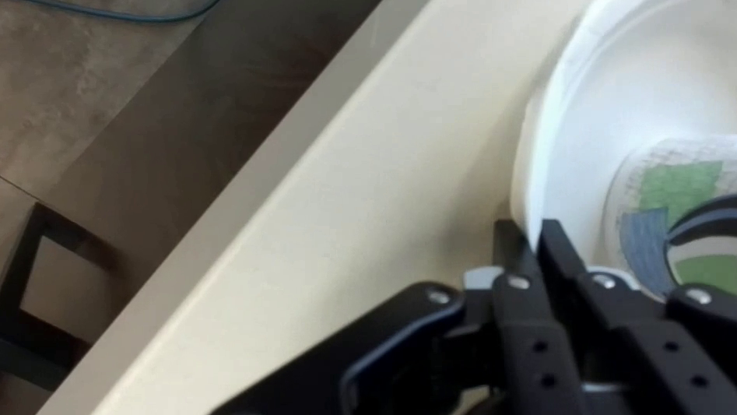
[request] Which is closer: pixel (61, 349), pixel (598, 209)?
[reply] pixel (598, 209)
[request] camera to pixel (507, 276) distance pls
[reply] around 12.6 cm
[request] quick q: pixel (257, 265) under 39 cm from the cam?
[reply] yep
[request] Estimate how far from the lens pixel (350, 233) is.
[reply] around 16.9 cm
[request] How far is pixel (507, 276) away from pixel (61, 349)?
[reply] around 19.7 cm
